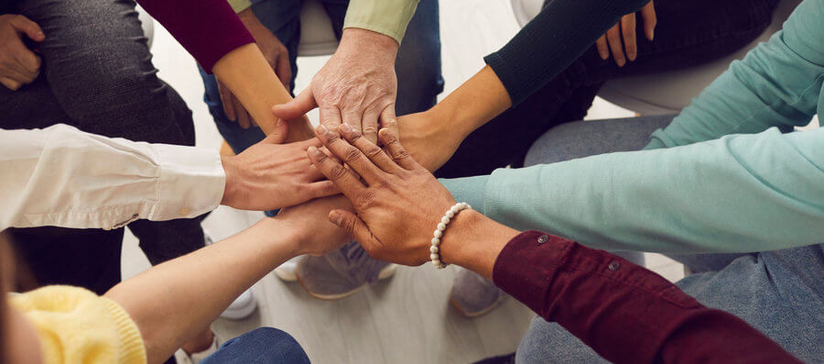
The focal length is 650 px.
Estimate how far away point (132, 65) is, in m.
0.854
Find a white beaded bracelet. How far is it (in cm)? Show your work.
Pixel: (440, 233)
Edges: (432, 264), (458, 203)
Apparent size = √((458 − 432)² + (264 − 203)²) = 66 px
True size ≈ 7.0 cm
Distance from the camera = focal length × true size / apparent size = 650 × 7.0 / 66 = 68.9 cm
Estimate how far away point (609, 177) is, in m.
0.679
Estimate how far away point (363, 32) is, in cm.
84.7
